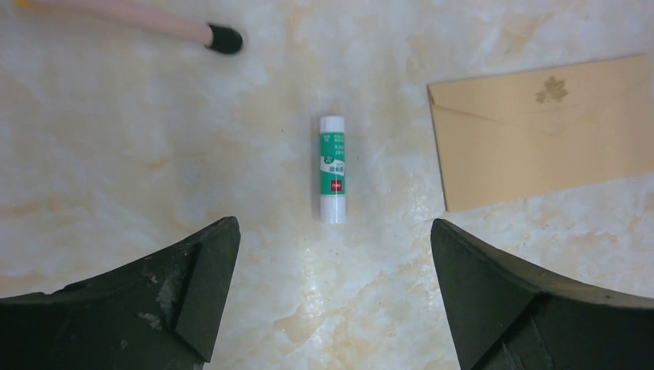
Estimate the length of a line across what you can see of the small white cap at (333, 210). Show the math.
Physical size ~ 2.2 cm
Endpoints: (333, 196), (333, 223)
Apparent size = 223 - 196 = 27 px
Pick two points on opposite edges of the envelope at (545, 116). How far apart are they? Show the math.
Physical size ~ 10.9 cm
Endpoints: (539, 71), (555, 190)
Apparent size = sqrt((555 - 539)**2 + (190 - 71)**2) = 120 px
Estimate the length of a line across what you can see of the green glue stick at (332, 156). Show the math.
Physical size ~ 8.3 cm
Endpoints: (332, 115), (333, 223)
Apparent size = sqrt((333 - 332)**2 + (223 - 115)**2) = 108 px
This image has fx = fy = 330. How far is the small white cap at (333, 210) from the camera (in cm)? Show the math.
Distance from the camera = focal length * physical size / apparent size = 330 * 2.2 / 27 = 26.9 cm
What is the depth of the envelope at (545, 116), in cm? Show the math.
Distance from the camera = focal length * physical size / apparent size = 330 * 10.9 / 120 = 30.0 cm
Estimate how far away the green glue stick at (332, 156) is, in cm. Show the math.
Distance from the camera = focal length * physical size / apparent size = 330 * 8.3 / 108 = 25.4 cm
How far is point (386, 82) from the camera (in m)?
0.28
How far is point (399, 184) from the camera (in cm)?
28.1
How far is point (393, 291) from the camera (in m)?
0.28
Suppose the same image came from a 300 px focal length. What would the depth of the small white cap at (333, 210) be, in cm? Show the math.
Distance from the camera = focal length * physical size / apparent size = 300 * 2.2 / 27 = 24.4 cm
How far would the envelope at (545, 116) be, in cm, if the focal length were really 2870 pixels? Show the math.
Distance from the camera = focal length * physical size / apparent size = 2870 * 10.9 / 120 = 260.7 cm
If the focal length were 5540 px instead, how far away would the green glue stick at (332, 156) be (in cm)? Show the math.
Distance from the camera = focal length * physical size / apparent size = 5540 * 8.3 / 108 = 425.8 cm
